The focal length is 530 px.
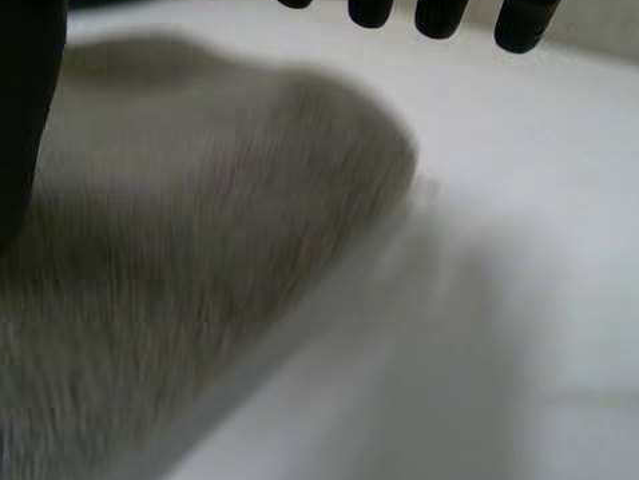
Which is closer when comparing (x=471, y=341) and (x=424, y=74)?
(x=471, y=341)

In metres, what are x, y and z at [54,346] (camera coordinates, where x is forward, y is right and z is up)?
(0.150, -0.078, -0.031)

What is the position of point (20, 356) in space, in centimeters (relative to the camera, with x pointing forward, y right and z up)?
(14.5, -8.5, -3.3)

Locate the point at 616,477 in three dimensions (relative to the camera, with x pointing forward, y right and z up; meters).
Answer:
(0.149, 0.078, -0.063)

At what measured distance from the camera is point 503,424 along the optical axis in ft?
0.516

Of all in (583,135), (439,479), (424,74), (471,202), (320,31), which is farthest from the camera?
(320,31)

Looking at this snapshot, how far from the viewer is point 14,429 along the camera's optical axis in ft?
0.425

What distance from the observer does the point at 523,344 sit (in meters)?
0.185

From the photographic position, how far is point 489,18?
619 mm

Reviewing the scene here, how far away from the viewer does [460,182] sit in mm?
275

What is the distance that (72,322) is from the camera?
0.157 m

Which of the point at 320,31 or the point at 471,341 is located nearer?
the point at 471,341

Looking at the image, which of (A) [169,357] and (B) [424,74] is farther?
(B) [424,74]

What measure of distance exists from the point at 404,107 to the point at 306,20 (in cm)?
26.5

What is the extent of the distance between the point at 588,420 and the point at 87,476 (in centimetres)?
14.0

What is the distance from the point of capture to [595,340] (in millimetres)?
192

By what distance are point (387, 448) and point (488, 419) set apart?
0.033 metres

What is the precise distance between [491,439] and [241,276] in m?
0.093

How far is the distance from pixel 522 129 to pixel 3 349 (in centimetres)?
31.6

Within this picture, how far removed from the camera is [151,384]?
14.7cm

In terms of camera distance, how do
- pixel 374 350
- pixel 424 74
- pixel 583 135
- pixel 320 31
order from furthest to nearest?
pixel 320 31
pixel 424 74
pixel 583 135
pixel 374 350

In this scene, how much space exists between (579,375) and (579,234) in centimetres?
9.0

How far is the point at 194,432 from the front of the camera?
0.457 feet
